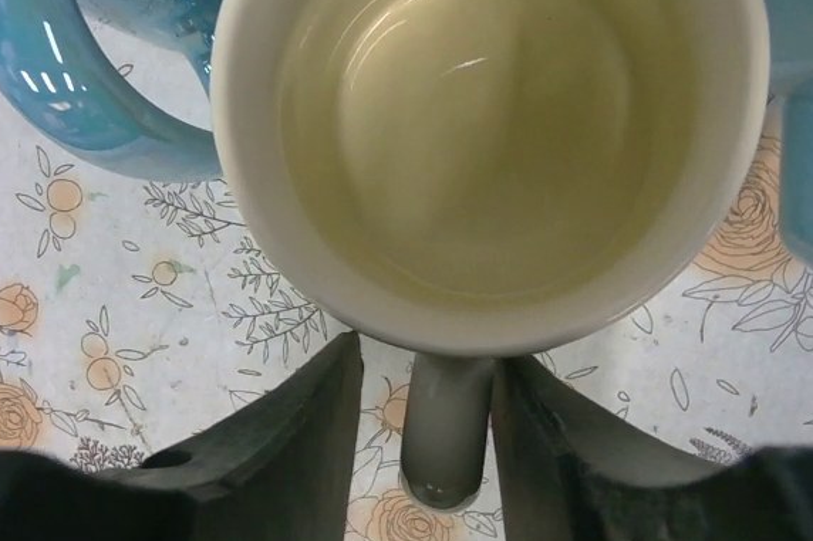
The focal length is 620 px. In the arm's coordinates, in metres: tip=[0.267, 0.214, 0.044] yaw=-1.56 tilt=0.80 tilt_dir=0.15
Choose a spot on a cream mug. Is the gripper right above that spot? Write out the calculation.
Cream mug: at (456, 338)
Spot straight below the gripper: (423, 346)
Gap right in the picture ~ 0.013 m
Gap up in the picture ~ 0.011 m
Picture right, in the arm's axes = (cos(yaw), sin(yaw)) = (cos(-1.56), sin(-1.56)) = (0.011, -1.000)
Picture up, in the arm's axes = (-sin(yaw), cos(yaw)) = (1.000, 0.011)
Move = gap right * picture right + gap up * picture up = 0.013 * (0.011, -1.000) + 0.011 * (1.000, 0.011) = (0.011, -0.013) m
Target = tip + move = (0.267, 0.214) + (0.011, -0.013) = (0.278, 0.201) m
Distance to move = sqrt(0.011**2 + (-0.013)**2) = 0.017 m
Lined up (within 0.02 m)? 0.017 < 0.02, so yes
